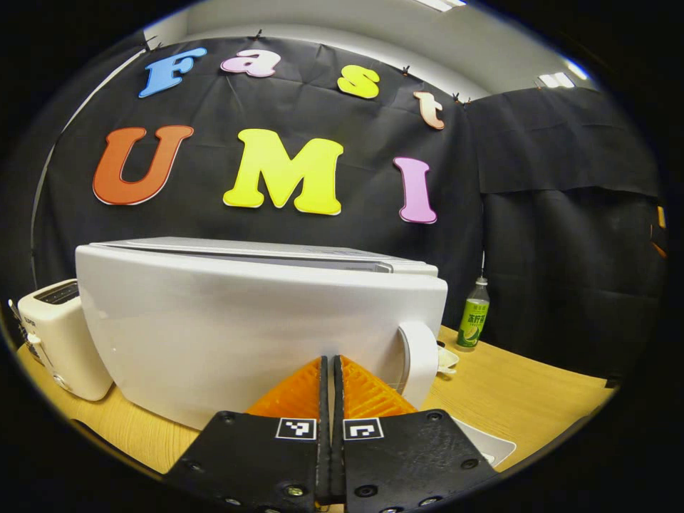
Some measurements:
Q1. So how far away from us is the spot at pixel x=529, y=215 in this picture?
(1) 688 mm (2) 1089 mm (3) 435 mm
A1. (1) 688 mm

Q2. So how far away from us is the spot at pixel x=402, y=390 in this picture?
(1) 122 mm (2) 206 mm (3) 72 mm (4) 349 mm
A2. (1) 122 mm

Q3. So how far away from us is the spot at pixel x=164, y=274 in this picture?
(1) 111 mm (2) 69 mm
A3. (1) 111 mm

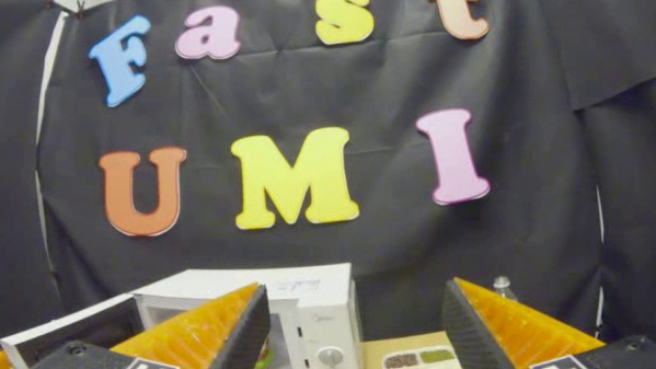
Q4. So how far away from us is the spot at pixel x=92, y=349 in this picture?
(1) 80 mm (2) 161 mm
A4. (1) 80 mm

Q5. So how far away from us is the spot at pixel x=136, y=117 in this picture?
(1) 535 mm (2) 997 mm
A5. (2) 997 mm

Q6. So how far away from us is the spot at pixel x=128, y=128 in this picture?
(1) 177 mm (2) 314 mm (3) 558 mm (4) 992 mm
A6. (4) 992 mm

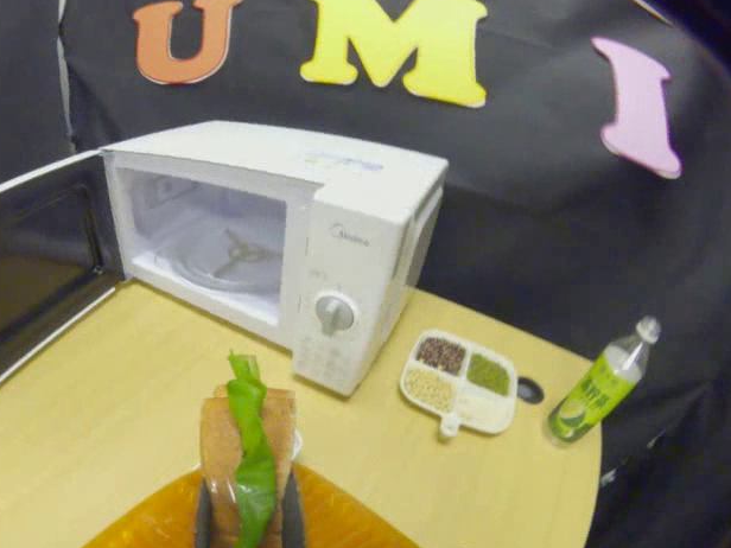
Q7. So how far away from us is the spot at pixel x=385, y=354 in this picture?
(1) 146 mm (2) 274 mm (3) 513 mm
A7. (3) 513 mm

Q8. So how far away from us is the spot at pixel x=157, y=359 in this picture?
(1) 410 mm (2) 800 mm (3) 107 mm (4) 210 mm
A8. (1) 410 mm

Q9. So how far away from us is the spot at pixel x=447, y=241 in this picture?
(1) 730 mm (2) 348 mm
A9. (1) 730 mm

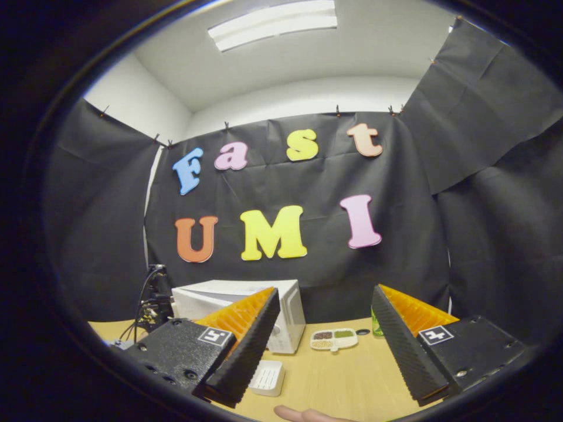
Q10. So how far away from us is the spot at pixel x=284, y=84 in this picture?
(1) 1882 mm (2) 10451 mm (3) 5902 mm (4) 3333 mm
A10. (1) 1882 mm

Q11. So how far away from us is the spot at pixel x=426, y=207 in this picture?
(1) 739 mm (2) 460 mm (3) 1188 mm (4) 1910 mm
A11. (1) 739 mm

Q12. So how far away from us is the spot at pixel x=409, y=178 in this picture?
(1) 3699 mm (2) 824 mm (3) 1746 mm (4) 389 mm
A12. (2) 824 mm

